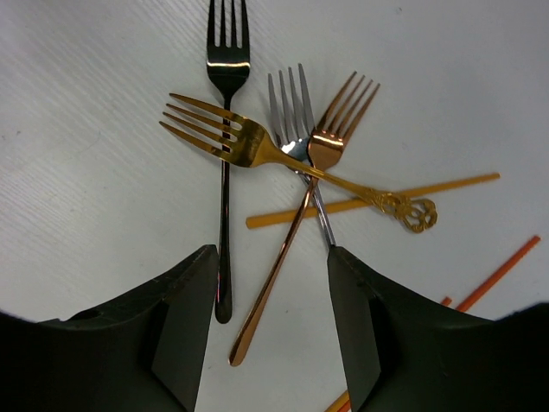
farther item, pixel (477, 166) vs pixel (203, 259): Pixel (477, 166)
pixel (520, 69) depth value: 23.5 cm
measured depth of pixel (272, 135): 21.3 cm
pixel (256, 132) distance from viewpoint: 19.3 cm
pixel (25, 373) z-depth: 4.1 cm
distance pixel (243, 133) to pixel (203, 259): 9.5 cm
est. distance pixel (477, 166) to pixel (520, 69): 7.1 cm
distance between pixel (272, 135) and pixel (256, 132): 2.2 cm
